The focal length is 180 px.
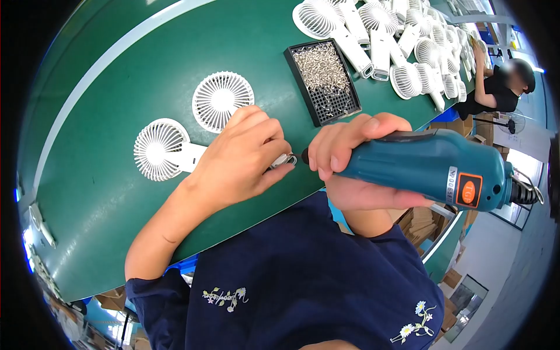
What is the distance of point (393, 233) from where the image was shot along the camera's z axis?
0.290m

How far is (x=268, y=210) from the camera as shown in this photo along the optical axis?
0.307 metres

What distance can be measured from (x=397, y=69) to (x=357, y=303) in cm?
43.2

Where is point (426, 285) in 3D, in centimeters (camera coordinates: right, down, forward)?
(20.7, 16.5, 17.4)

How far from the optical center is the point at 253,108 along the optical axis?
0.667ft

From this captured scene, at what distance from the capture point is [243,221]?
294 millimetres

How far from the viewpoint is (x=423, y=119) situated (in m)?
0.353

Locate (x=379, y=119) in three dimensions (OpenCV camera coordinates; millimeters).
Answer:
(60, -39, 104)

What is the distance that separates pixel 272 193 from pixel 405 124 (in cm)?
23.6

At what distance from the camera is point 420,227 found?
860 mm

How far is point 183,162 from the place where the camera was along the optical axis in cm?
20.8

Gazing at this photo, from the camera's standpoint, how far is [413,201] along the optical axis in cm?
10.5

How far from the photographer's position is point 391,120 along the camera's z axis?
0.342ft

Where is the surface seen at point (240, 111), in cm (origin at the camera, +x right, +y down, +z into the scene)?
(-5.9, -7.8, 19.7)
